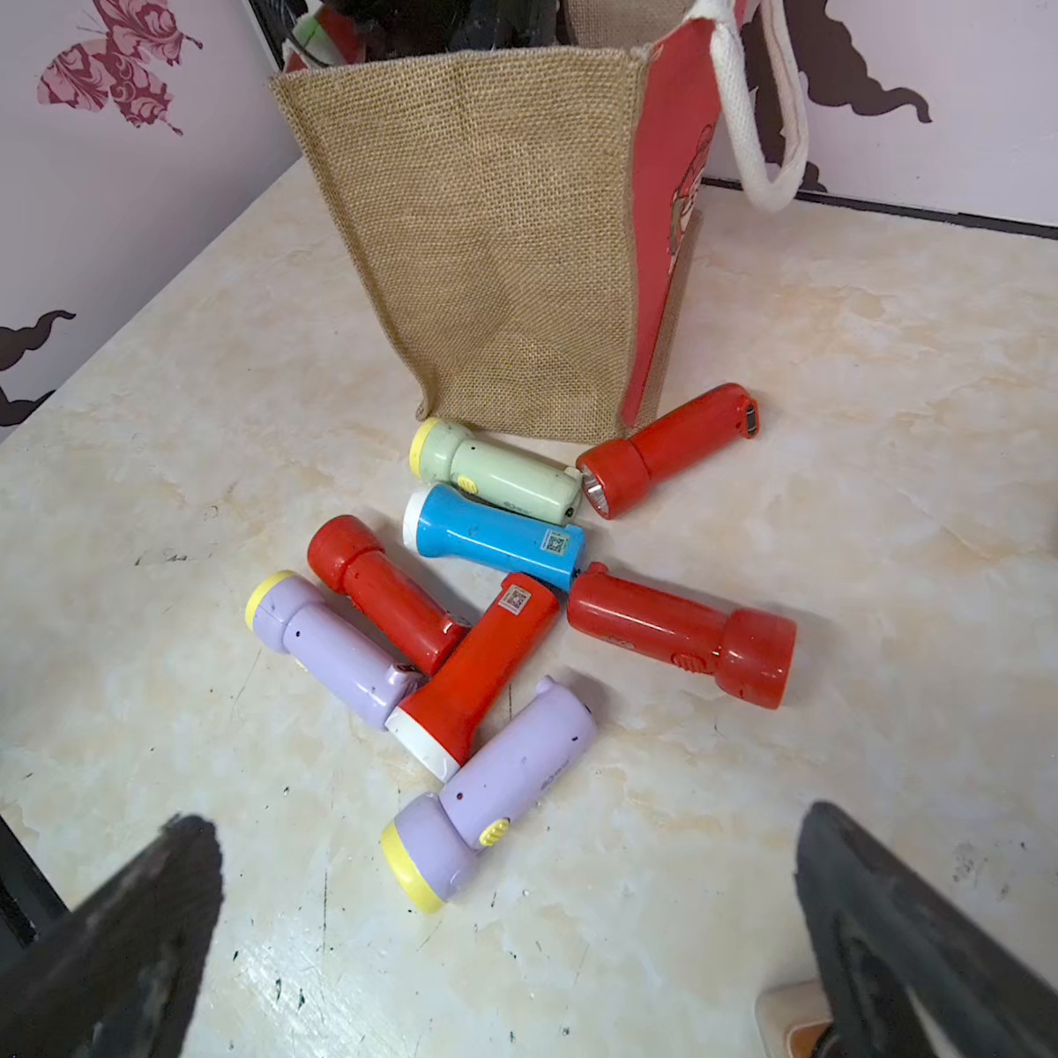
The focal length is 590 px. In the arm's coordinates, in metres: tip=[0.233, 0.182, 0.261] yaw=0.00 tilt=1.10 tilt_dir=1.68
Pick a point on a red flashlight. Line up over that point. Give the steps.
Red flashlight: pixel (737, 648)
Going straight down, the gripper lands at: (615, 928)
Gap right in the picture ~ 0.077 m
Gap up in the picture ~ 0.112 m
Picture right, in the arm's axes = (cos(yaw), sin(yaw)) = (cos(0.00), sin(0.00)) = (1.000, 0.000)
Picture up, in the arm's axes = (-sin(yaw), cos(yaw)) = (0.000, 1.000)
Move = gap right * picture right + gap up * picture up = 0.077 * (1.000, 0.000) + 0.112 * (0.000, 1.000) = (0.077, 0.112) m
Goal = tip + move = (0.233, 0.182) + (0.077, 0.112) = (0.310, 0.294) m
Length of the move = sqrt(0.077**2 + 0.112**2) = 0.136 m
Lined up before moving (within 0.02 m)? 0.136 >= 0.02, so no
